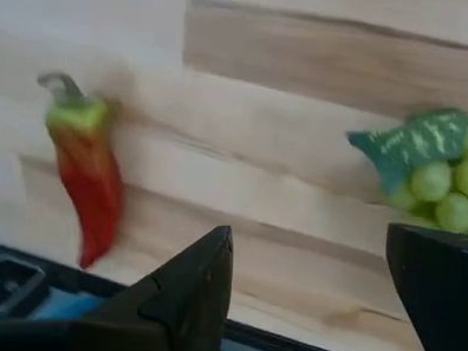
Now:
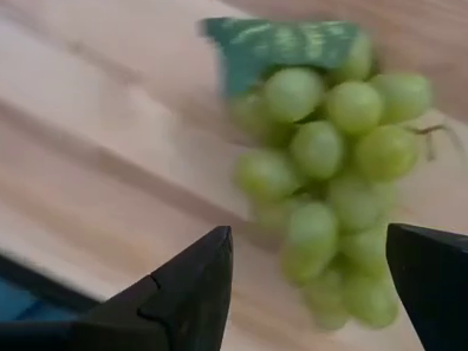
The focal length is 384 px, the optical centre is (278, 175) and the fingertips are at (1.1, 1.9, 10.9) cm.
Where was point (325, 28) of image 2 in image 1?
[444, 126]
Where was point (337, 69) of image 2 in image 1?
[460, 156]
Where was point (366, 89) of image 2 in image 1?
out of view
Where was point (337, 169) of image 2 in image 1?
out of view
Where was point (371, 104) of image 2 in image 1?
out of view
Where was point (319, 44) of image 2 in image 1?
[443, 139]
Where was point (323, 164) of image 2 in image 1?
[463, 224]
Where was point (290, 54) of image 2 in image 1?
[426, 155]
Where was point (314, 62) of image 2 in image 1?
[445, 156]
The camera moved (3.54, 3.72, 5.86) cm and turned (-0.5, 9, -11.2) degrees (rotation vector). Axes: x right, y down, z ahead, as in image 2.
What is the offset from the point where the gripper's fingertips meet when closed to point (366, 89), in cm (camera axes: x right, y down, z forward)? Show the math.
In image 1: out of view, so can't triangulate
Estimated depth ≈ 13.8 cm
Right of the camera = (x - centre x) * depth / focal length = (366 - 278) * 13.8 / 384 = 3.2 cm
Down from the camera = (y - centre y) * depth / focal length = (89 - 175) * 13.8 / 384 = -3.1 cm
From the fingertips = (right, down, depth) - fingertips = (3.2, -3.1, 13.8) - (1.1, 1.9, 10.9) = (2.1, -5.0, 2.9) cm
Would closing now pinch that exact spot? no
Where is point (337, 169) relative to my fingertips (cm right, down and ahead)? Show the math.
In image 1: out of view, so can't triangulate
Estimated depth ≈ 14.8 cm
Right of the camera = (x - centre x) * depth / focal length = (337 - 278) * 14.8 / 384 = 2.3 cm
Down from the camera = (y - centre y) * depth / focal length = (169 - 175) * 14.8 / 384 = -0.2 cm
From the fingertips = (right, down, depth) - fingertips = (2.3, -0.2, 14.8) - (1.1, 1.9, 10.9) = (1.2, -2.1, 3.9) cm
Would closing now pinch that exact spot? no
